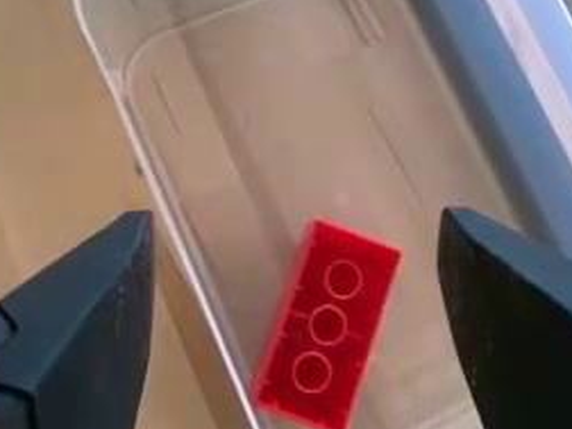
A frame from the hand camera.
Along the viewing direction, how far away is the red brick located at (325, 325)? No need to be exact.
0.25 meters
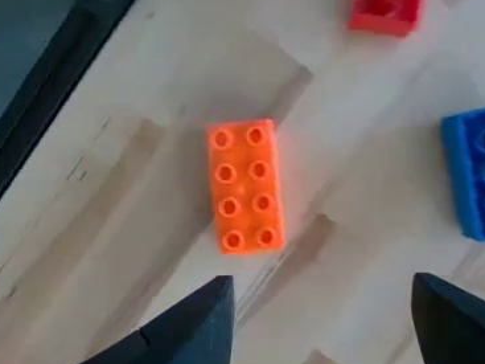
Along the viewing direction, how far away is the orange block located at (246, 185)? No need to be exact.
0.21 meters
